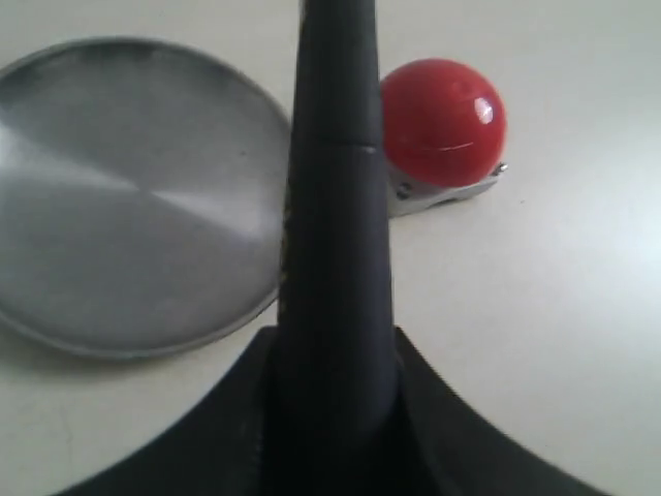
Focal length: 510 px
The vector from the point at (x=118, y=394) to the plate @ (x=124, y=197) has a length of 11 cm.
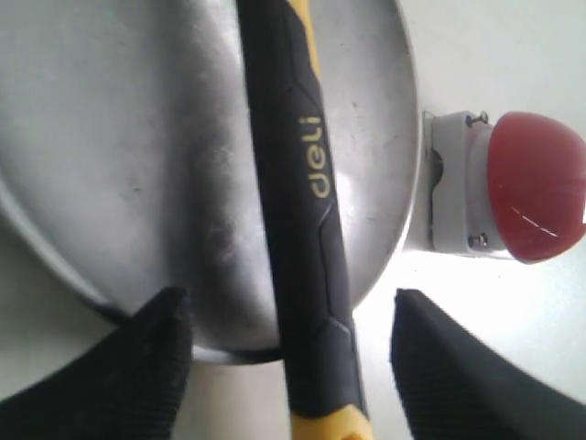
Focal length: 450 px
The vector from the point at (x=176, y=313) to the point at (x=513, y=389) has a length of 7 cm.
